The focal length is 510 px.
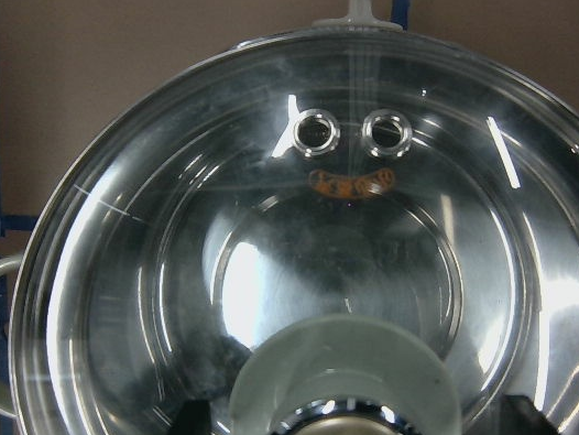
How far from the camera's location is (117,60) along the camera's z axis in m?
0.305

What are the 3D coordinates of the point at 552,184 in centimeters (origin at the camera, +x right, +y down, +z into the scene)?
(9.8, -1.2, 18.5)

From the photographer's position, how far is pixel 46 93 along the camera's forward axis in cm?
31.1

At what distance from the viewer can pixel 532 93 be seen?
0.169m

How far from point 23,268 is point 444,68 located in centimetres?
16.2

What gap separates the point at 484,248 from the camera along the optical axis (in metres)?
0.243

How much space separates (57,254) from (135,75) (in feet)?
0.503

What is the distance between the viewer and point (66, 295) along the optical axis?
193 millimetres

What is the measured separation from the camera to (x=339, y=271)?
272 millimetres

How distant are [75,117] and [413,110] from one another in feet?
0.695

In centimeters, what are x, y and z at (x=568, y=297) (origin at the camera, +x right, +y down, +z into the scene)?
(11.4, 3.3, 20.1)

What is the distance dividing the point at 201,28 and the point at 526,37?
18.6 cm

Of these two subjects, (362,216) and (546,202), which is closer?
(546,202)

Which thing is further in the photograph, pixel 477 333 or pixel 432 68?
pixel 477 333

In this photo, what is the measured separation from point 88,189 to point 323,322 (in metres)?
0.097

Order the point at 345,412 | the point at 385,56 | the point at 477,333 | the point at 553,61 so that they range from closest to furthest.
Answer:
the point at 345,412
the point at 385,56
the point at 477,333
the point at 553,61

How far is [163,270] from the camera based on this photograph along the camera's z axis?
24.8 centimetres

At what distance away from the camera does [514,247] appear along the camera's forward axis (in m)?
0.228

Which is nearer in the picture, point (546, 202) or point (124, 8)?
point (546, 202)

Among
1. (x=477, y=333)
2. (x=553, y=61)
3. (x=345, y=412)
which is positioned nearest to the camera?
(x=345, y=412)

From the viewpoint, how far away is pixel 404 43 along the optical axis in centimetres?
16.9

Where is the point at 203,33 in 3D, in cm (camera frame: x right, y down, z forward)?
(-5.0, -10.6, 29.9)

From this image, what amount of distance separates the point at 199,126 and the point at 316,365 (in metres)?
0.100
